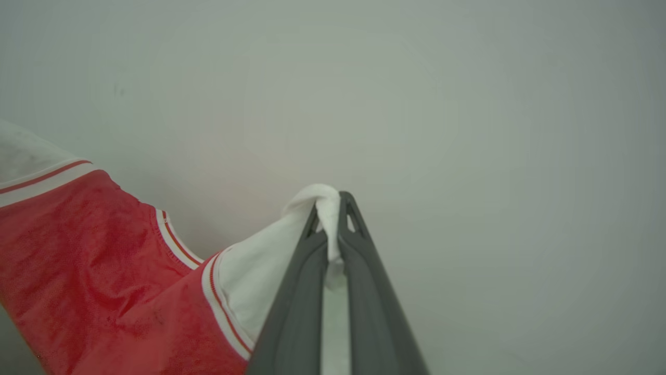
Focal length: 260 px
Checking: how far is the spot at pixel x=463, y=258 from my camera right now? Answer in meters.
About 0.284 m.
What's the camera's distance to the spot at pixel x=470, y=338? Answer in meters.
About 0.325 m.
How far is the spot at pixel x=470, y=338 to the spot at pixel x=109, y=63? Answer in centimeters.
About 56.6 cm.
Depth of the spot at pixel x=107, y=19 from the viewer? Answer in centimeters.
About 27.1 cm.
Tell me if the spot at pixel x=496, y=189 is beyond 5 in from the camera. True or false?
True.
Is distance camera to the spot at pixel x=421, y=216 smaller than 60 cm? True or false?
True.
